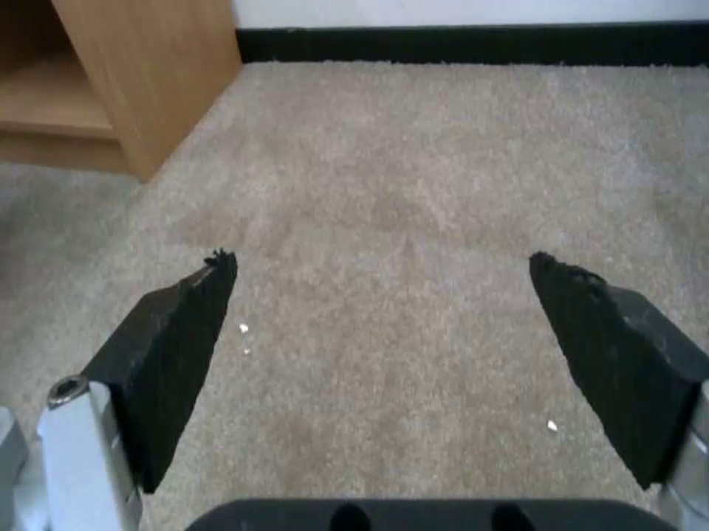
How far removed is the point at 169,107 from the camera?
557 mm

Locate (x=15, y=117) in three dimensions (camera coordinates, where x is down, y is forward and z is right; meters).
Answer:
(-0.169, 0.541, -0.513)

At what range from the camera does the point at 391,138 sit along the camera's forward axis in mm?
523

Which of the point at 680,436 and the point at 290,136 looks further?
the point at 290,136

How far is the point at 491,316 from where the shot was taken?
338 millimetres

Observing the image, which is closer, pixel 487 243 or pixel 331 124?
pixel 487 243

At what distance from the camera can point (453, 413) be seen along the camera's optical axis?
29.1 cm

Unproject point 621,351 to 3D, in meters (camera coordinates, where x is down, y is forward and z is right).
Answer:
(0.015, 0.084, 0.063)

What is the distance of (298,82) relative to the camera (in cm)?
65.5

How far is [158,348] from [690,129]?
0.629m

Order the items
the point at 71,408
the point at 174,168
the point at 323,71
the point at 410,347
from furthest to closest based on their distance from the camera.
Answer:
the point at 323,71, the point at 174,168, the point at 410,347, the point at 71,408

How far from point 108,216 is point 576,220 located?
1.946 feet

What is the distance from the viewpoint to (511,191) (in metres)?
0.433

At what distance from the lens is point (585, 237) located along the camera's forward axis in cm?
38.0

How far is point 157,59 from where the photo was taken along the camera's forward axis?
0.529 m

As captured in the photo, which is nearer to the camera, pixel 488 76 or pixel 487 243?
pixel 487 243

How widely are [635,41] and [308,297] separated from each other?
1.901ft

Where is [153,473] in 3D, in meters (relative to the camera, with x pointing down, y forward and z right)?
(0.033, 0.076, -0.043)

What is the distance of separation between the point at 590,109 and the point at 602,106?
19mm

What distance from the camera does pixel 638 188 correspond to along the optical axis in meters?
0.412

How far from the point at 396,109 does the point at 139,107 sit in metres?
0.377

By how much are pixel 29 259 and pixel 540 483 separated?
1.974 ft

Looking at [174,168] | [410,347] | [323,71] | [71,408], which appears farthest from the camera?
[323,71]
